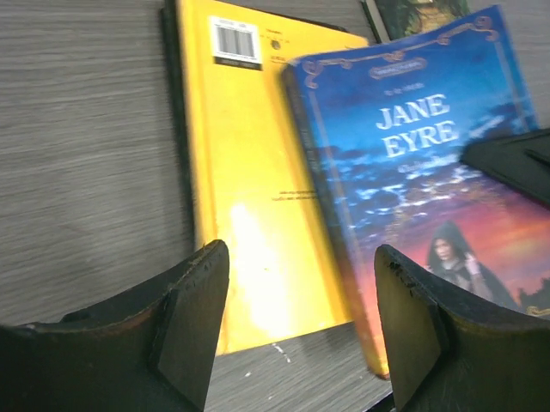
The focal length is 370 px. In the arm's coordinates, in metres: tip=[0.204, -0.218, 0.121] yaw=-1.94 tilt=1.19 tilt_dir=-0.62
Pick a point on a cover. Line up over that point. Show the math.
Cover: at (396, 100)
Going straight down, the gripper lands at: (215, 270)
Error right in the image ≈ 0.088 m
Error up in the image ≈ 0.107 m
Image right, in the arm's axes = (cos(yaw), sin(yaw)) = (cos(-1.94), sin(-1.94)) = (-0.361, -0.933)
Image up, in the arm's axes = (-sin(yaw), cos(yaw)) = (0.933, -0.361)
Move = error right * image right + error up * image up = 0.088 * (-0.361, -0.933) + 0.107 * (0.933, -0.361) = (0.068, -0.121) m
Target = tip + move = (0.204, -0.218) + (0.068, -0.121) = (0.272, -0.339) m
Distance to move = sqrt(0.068^2 + (-0.121)^2) = 0.139 m
Lined up before moving (within 0.02 m)? 0.139 >= 0.02, so no
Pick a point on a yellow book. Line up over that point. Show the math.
Yellow book: at (257, 206)
Going straight down, the gripper lands at: (215, 270)
Error right in the image ≈ 0.012 m
Error up in the image ≈ 0.037 m
Image right, in the arm's axes = (cos(yaw), sin(yaw)) = (cos(-1.94), sin(-1.94)) = (-0.361, -0.933)
Image up, in the arm's axes = (-sin(yaw), cos(yaw)) = (0.933, -0.361)
Move = error right * image right + error up * image up = 0.012 * (-0.361, -0.933) + 0.037 * (0.933, -0.361) = (0.030, -0.025) m
Target = tip + move = (0.204, -0.218) + (0.030, -0.025) = (0.234, -0.243) m
Distance to move = sqrt(0.030^2 + (-0.025)^2) = 0.039 m
Lined up before moving (within 0.02 m)? 0.039 >= 0.02, so no
